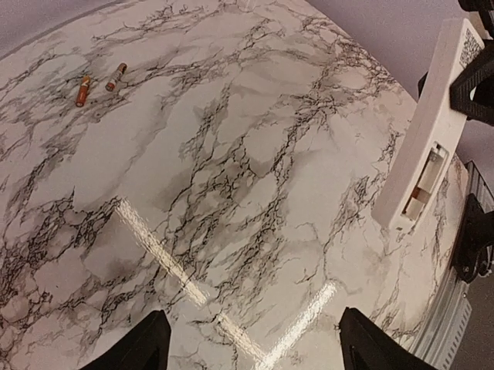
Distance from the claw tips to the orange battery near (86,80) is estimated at 32.1 centimeters.
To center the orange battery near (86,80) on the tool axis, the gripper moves 20.4 centimeters to the left and 10.5 centimeters up.
